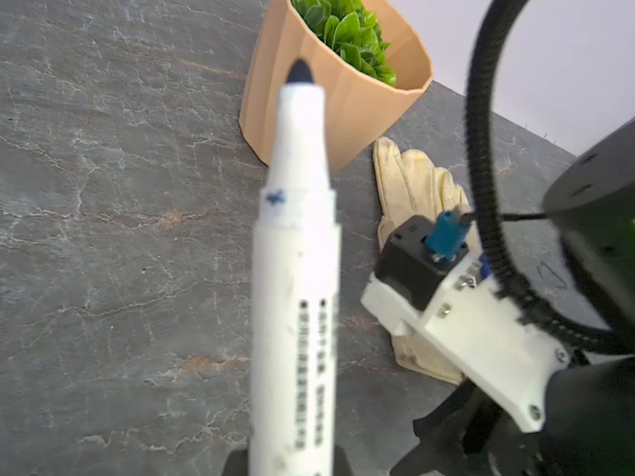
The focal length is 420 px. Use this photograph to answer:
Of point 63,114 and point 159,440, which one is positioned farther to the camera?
point 63,114

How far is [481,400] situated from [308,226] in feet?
0.57

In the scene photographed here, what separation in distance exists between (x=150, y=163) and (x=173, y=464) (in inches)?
7.64

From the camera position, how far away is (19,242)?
23.1 cm

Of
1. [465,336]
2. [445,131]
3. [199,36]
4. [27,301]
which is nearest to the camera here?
[465,336]

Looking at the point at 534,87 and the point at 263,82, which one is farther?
the point at 534,87

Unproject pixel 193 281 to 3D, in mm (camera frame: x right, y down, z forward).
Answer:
(-85, 28, 280)

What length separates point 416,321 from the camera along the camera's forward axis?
0.670 feet

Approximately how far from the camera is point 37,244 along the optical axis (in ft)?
0.78

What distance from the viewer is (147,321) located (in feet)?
0.82

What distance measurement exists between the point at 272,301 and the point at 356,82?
0.806 feet

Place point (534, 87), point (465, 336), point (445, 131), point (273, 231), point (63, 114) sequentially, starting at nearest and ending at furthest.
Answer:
1. point (273, 231)
2. point (465, 336)
3. point (63, 114)
4. point (445, 131)
5. point (534, 87)

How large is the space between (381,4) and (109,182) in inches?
10.37

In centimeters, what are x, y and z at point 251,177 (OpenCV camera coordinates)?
(-5.7, -4.8, 35.6)

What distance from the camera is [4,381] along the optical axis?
19.7 cm

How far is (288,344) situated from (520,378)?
16.4cm

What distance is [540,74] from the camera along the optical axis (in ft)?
2.26

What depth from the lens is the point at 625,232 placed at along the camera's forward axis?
12.4cm

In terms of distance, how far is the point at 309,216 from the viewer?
0.06 metres

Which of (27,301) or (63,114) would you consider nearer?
(27,301)

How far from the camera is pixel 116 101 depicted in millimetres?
319

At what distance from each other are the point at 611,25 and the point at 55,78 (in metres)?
0.72

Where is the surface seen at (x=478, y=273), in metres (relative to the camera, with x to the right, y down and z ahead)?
(0.073, 0.015, 0.206)
